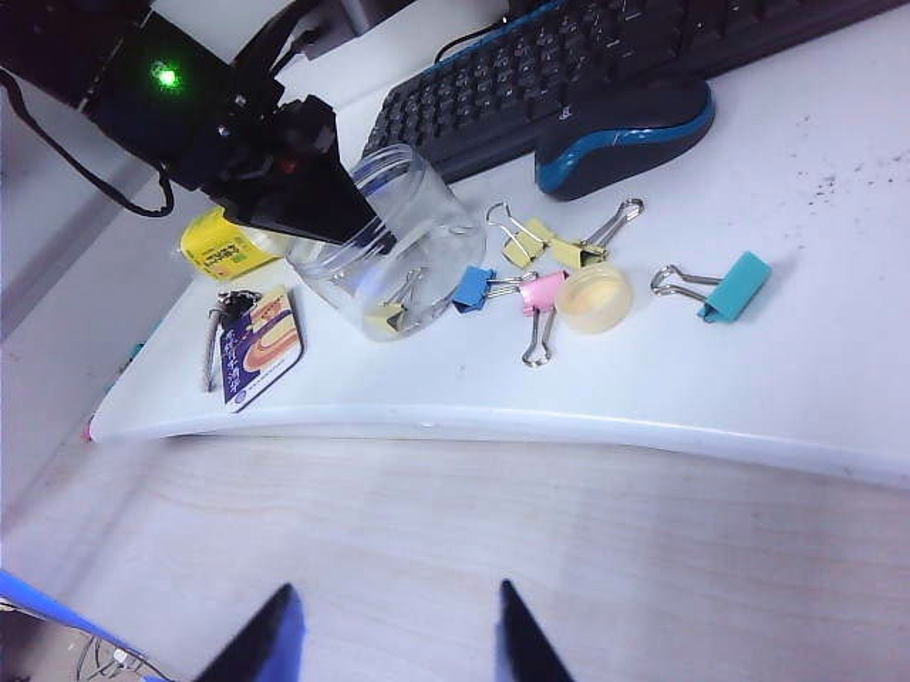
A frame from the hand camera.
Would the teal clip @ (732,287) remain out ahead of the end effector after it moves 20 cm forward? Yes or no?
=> No
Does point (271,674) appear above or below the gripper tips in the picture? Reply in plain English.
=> In the picture, point (271,674) is below the gripper tips.
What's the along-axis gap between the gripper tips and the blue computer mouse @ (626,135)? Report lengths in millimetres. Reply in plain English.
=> Counting only the direction the gripper points, the blue computer mouse @ (626,135) is ahead of the jaw tips by 265 mm.
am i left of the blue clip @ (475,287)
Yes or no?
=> Yes
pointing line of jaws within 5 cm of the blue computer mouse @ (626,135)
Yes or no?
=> No
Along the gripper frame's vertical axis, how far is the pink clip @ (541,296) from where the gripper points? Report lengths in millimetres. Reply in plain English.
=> The up/down offset of the pink clip @ (541,296) from the tool axis, in the tool frame, is 63 mm down.
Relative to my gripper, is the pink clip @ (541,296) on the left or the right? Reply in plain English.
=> Compared with the jaws, the pink clip @ (541,296) is off to the right.
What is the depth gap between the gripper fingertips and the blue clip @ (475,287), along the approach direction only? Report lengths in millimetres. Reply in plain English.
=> Counting only the direction the gripper points, the blue clip @ (475,287) is ahead of the jaw tips by 250 mm.
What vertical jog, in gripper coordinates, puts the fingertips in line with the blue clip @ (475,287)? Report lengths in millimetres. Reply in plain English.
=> The up/down offset of the blue clip @ (475,287) from the tool axis, in the tool frame, is 77 mm down.
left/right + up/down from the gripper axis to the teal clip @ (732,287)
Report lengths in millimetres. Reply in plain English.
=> Aligning the claw with the teal clip @ (732,287) in the gripper's frame takes 104 mm right and 26 mm down.
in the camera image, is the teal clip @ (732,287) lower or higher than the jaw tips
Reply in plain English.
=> The teal clip @ (732,287) is higher in the camera image.
